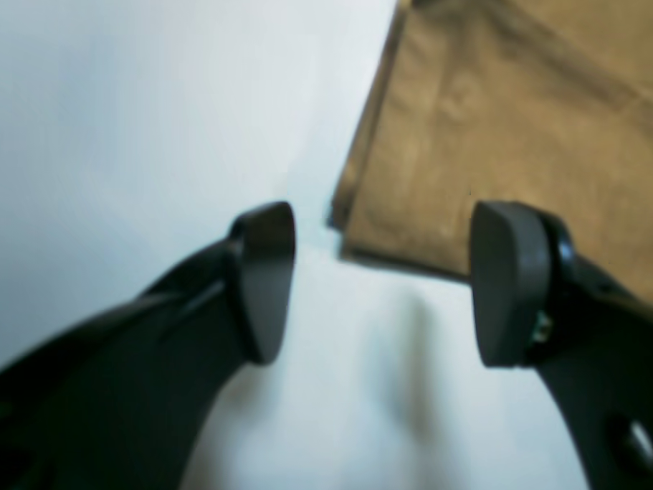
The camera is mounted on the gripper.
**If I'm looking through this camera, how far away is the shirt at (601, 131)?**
159 millimetres.

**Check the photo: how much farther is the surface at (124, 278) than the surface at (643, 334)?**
131 millimetres.

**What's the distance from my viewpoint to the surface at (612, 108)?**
159 millimetres.

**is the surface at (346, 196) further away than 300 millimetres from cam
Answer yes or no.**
No.

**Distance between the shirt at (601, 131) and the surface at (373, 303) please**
129 millimetres.

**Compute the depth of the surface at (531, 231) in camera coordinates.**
78 millimetres.

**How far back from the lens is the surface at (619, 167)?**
157 millimetres.

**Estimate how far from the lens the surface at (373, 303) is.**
169 millimetres.

